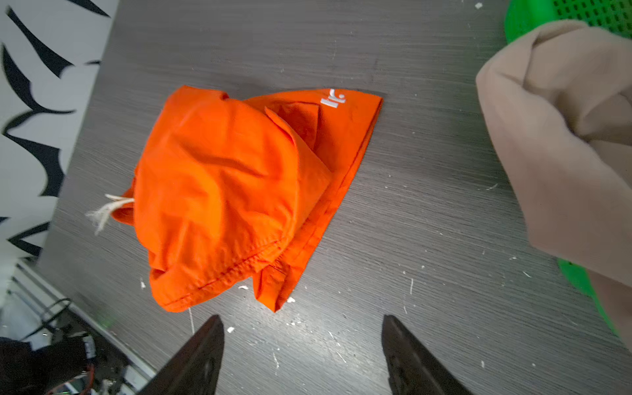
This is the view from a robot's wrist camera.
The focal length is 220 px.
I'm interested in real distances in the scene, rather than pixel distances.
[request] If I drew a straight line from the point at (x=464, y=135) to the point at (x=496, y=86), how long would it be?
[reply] 0.15 m
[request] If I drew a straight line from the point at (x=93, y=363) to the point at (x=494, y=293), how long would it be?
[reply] 0.62 m
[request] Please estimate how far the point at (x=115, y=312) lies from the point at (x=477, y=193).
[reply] 0.60 m
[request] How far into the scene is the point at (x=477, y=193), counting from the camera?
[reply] 0.25 m
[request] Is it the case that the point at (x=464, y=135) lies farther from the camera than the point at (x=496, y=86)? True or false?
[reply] true
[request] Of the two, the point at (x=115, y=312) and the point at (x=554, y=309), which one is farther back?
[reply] the point at (x=115, y=312)
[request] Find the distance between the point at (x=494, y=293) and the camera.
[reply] 0.23 m
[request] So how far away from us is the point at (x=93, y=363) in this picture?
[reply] 0.39 m
